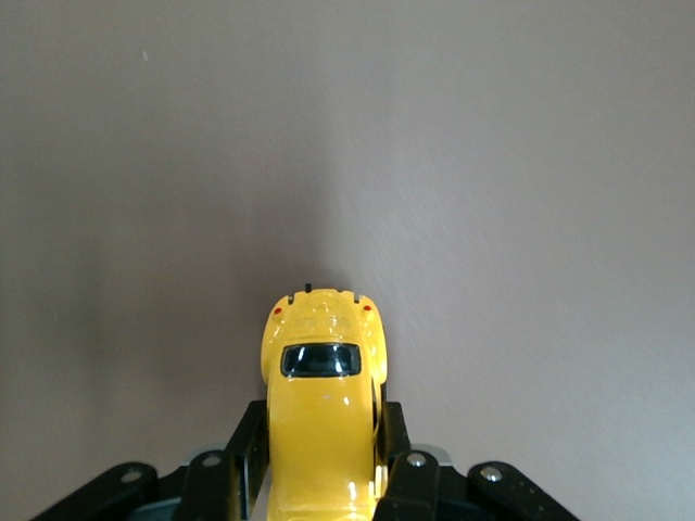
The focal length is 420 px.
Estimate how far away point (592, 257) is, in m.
0.199
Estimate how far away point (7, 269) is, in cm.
17.9
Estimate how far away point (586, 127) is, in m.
0.194
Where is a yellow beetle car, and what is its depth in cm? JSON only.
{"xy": [324, 342], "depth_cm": 13.5}
